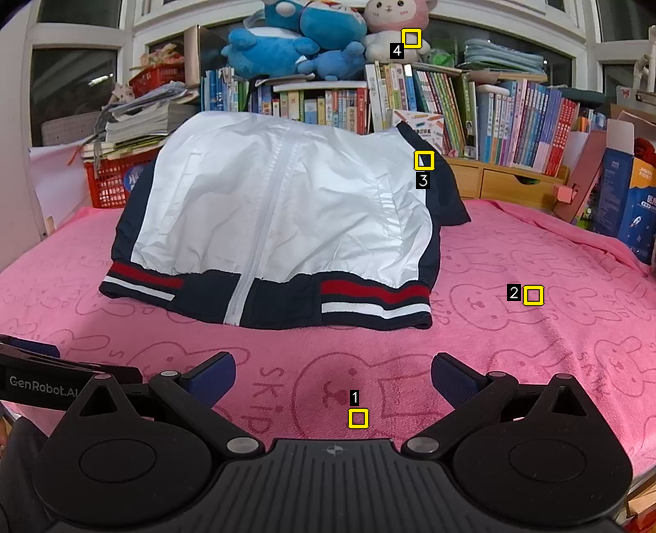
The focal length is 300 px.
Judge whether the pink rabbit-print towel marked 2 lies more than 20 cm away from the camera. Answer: yes
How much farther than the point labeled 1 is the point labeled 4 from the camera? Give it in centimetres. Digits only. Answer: 34.7
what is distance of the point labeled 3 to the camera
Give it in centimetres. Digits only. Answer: 36.1
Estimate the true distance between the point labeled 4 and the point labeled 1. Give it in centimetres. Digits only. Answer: 73.2
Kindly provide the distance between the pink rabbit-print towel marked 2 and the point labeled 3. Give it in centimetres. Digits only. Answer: 21.2
